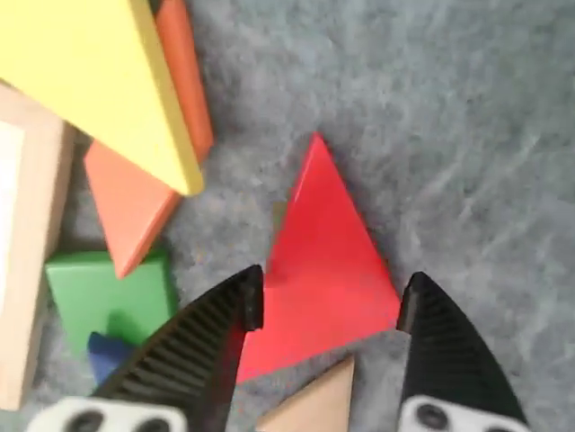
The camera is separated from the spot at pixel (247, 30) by 0.104 m.
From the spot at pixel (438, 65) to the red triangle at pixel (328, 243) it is 0.056 m.
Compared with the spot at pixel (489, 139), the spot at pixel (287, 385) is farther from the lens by 0.042 m.
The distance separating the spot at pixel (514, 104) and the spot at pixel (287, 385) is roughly 0.120 m.
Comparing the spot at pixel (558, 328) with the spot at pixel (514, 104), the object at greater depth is the spot at pixel (558, 328).
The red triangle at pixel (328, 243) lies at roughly 0.121 m from the camera.
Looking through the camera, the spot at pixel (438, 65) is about 0.106 m away.
